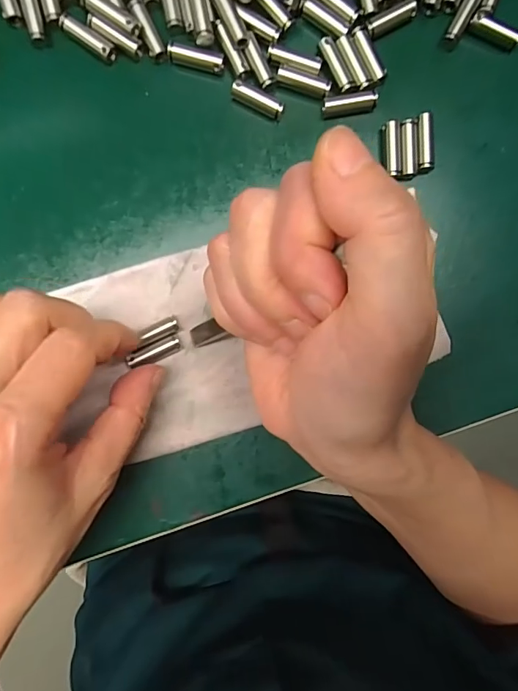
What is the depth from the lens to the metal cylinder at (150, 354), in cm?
20.0
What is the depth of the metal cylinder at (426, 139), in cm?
20.7
